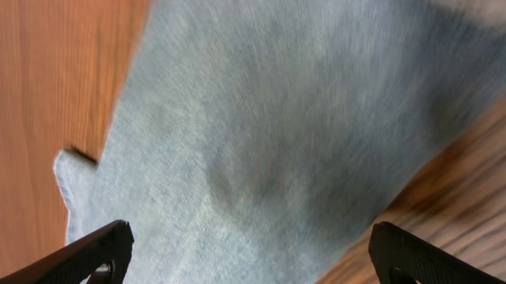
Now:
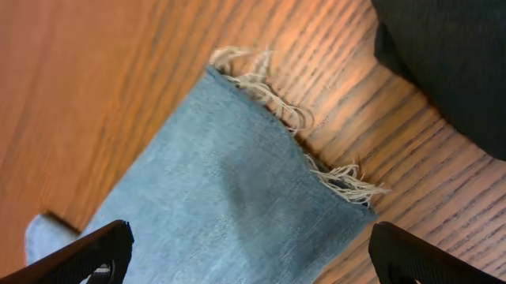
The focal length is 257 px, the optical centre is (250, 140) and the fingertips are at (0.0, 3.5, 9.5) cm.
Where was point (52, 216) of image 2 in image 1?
[75, 151]
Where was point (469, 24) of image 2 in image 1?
out of view
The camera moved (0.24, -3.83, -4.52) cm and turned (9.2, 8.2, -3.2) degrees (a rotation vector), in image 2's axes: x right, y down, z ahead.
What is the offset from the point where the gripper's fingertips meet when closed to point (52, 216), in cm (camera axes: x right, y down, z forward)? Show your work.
Match in image 1: (75, 151)
Lens distortion: small
With the camera's turn undone = (75, 151) rotated by (-9.2, -8.2, 3.2) degrees = (9, 185)
Parallax in x = 9 − 52 = -43 px
Pixels from centre = 9 − 250 = -241 px
Depth = (focal length × move right − pixels from centre × move ahead) ÷ parallax = (257 × 0.24 − (-241) × (-4.52)) ÷ (-43) = (61.68 − 1089.32) ÷ (-43) = -1027.64 ÷ (-43) = 23.9 cm
Right of the camera ≈ -18.6 cm
Down from the camera ≈ 7.2 cm
Offset = (right, down, depth) − fingertips = (-18.6, 7.2, 23.9) − (0.0, 3.5, 9.5) = (-18.6, 3.7, 14.4) cm
Between the fingers? no
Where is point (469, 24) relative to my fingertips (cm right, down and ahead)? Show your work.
Match in image 1: out of view, so can't triangulate
Depth ≈ 9.6 cm
Right of the camera = (x − centre x) × depth ÷ focal length = (469 − 250) × 9.6 ÷ 257 = 8.2 cm
Down from the camera = (y − centre y) × depth ÷ focal length = (24 − 140) × 9.6 ÷ 257 = -4.3 cm
Offset = (right, down, depth) − fingertips = (8.2, -4.3, 9.6) − (0.0, 3.5, 9.5) = (8.2, -7.8, 0.1) cm
Between the fingers? no
